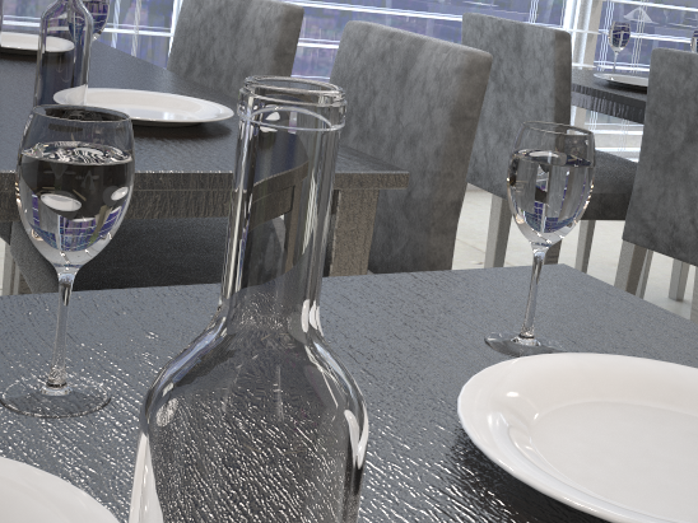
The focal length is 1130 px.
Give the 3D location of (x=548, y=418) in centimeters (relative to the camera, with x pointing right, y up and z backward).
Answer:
(10, -8, -60)

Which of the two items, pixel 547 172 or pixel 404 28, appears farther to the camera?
pixel 404 28

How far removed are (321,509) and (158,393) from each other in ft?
0.14

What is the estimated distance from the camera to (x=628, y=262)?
215 centimetres

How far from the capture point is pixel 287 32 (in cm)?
187

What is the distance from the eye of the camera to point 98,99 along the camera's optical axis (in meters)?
1.40

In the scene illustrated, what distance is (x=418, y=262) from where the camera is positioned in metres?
1.42

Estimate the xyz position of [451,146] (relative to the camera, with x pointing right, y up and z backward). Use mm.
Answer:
(127, 141, -1386)

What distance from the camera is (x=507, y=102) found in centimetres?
235

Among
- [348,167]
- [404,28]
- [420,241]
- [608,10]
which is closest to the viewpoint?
[348,167]

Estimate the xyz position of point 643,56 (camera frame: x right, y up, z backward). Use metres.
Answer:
(1.31, 0.90, -4.86)

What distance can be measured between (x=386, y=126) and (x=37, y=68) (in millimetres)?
518

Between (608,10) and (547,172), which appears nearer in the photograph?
(547,172)

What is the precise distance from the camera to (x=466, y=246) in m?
3.52

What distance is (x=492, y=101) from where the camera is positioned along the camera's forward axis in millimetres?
2407

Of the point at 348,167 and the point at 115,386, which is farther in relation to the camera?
the point at 348,167

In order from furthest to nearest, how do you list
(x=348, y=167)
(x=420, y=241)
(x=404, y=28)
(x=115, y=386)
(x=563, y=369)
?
1. (x=404, y=28)
2. (x=420, y=241)
3. (x=348, y=167)
4. (x=563, y=369)
5. (x=115, y=386)

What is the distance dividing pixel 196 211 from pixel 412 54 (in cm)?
45

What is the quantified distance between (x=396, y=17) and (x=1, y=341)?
369cm

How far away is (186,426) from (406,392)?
1.25 ft

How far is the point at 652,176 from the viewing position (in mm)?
2074

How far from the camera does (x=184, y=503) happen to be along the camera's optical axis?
0.25 m

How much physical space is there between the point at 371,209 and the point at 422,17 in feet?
9.76
